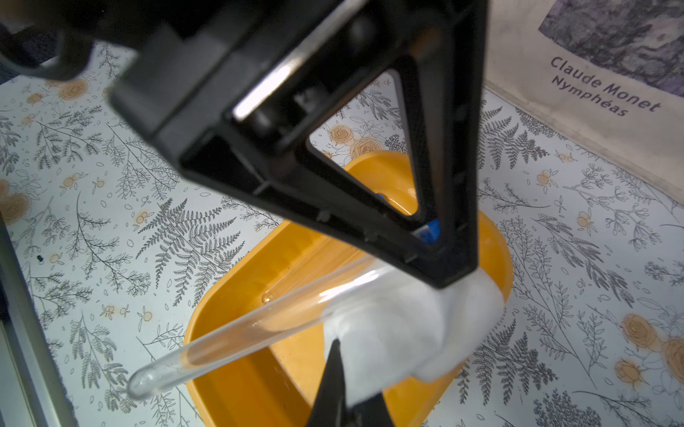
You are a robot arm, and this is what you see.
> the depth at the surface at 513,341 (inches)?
I'd estimate 8.9 in.
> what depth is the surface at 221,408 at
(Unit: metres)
The camera is 0.168 m from the surface at 221,408.
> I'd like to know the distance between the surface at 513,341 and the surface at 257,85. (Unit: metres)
They're about 0.287 m apart.
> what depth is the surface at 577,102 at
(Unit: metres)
I'd estimate 0.286 m.
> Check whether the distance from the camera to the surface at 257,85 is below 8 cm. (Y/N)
Y.
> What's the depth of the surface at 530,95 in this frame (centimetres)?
I'd say 31.5 cm.
